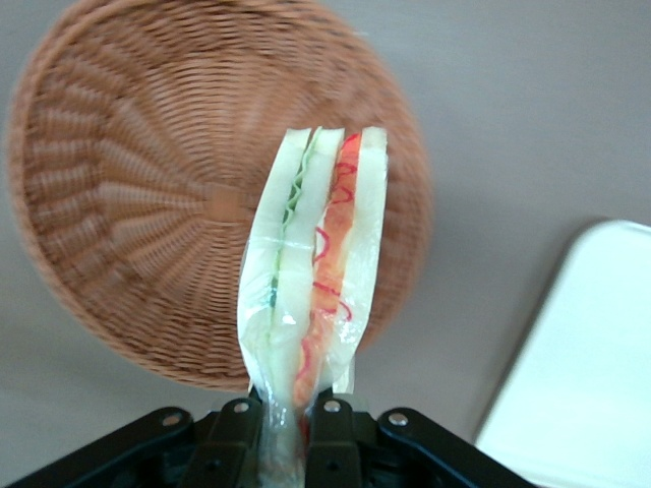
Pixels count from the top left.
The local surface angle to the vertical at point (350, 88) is 26 deg.
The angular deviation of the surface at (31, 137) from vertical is 29 deg.
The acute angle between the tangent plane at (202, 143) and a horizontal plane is 3 deg.
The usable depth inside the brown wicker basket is 4.4 centimeters.
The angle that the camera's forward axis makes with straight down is 19 deg.
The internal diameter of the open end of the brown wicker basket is 27.8 centimeters.
